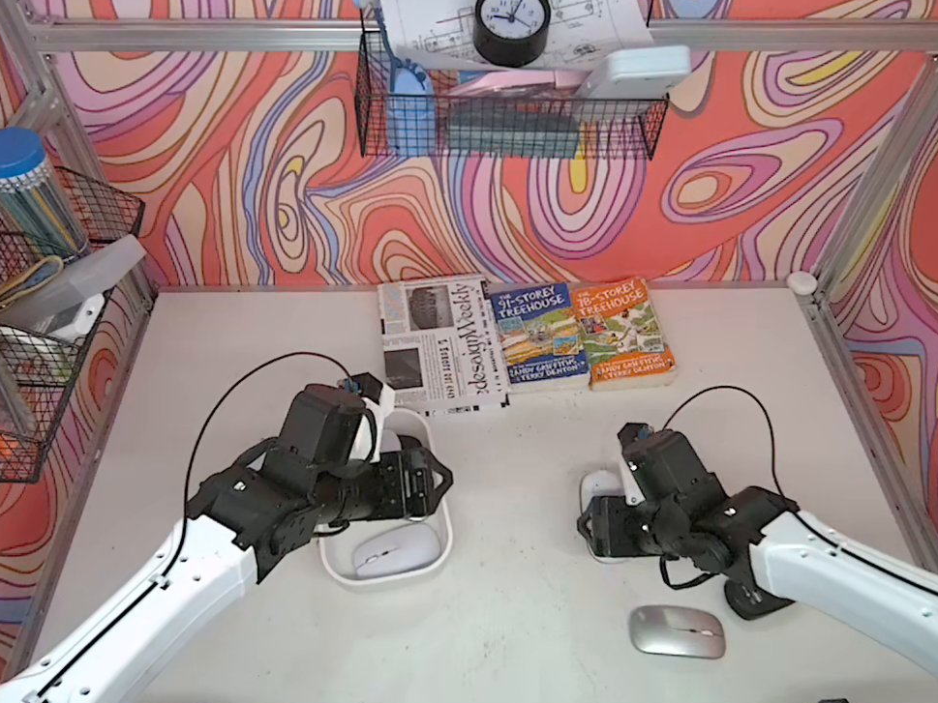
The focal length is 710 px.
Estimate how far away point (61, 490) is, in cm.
101.2
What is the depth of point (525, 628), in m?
0.867
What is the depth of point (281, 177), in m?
1.097
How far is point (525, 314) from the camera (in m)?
1.159
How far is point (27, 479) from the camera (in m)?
0.695
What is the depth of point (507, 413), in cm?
107.6
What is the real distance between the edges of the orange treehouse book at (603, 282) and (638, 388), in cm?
20.4
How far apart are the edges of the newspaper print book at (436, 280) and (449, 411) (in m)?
0.248
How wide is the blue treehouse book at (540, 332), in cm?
13.4
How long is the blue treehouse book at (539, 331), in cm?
19.2
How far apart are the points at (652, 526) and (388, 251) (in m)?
0.673
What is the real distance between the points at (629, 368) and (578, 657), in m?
0.432
